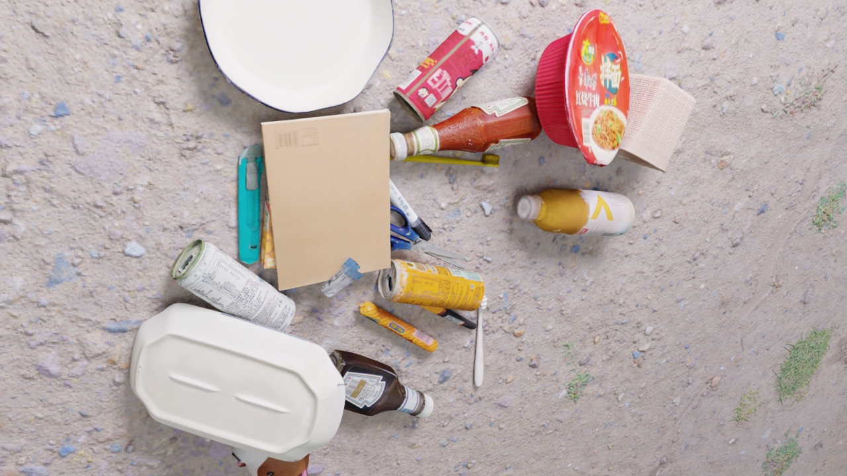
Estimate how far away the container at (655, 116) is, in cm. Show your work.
Endpoints: (667, 78), (639, 164)
Actual span ≈ 12.9 cm
Span in the image = √((667 − 639)² + (164 − 78)²) = 90 px
Focal length ≈ 610 px
Distance = focal length × actual span / span in the image = 610 × 12.9 / 90 = 87.4 cm
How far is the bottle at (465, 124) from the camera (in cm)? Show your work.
Endpoints: (389, 151), (536, 115)
Actual span ≈ 19.3 cm
Span in the image = √((536 − 389)² + (151 − 115)²) = 151 px
Distance = focal length × actual span / span in the image = 610 × 19.3 / 151 = 78.0 cm
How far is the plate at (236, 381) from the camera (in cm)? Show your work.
Endpoints: (132, 349), (342, 417)
Actual span ≈ 25.9 cm
Span in the image = √((342 − 132)² + (417 − 349)²) = 221 px
Distance = focal length × actual span / span in the image = 610 × 25.9 / 221 = 71.5 cm
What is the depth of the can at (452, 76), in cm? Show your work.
Endpoints: (405, 108), (489, 27)
Actual span ≈ 14.1 cm
Span in the image = √((489 − 405)² + (108 − 27)²) = 117 px
Distance = focal length × actual span / span in the image = 610 × 14.1 / 117 = 73.5 cm
